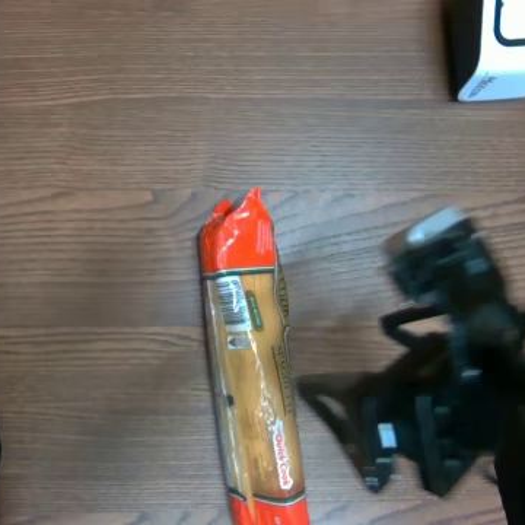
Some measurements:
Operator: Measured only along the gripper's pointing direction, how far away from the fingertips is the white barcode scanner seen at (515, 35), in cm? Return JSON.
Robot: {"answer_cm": 36.9}
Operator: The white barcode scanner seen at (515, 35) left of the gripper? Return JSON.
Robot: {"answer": false}
